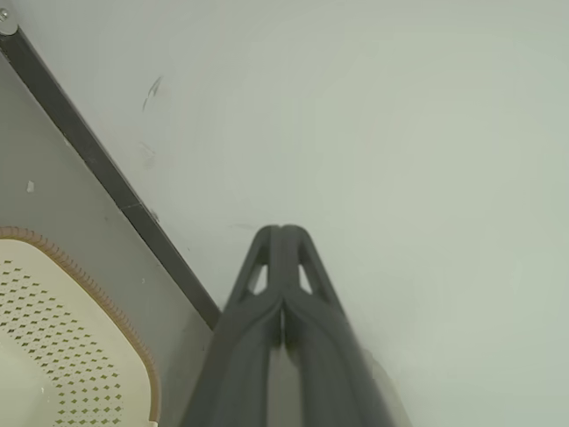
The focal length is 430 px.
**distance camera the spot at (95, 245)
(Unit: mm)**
The spot at (95, 245) sits about 675 millimetres away.

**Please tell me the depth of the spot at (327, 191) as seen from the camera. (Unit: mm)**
It's 662 millimetres away.

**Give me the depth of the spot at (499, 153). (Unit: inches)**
It's roughly 22.9 inches from the lens.

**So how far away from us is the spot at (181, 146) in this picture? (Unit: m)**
About 0.650 metres.

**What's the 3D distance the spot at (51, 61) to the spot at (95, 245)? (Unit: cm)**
Around 27.8 centimetres.

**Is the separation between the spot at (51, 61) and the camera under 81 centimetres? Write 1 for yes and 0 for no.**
1

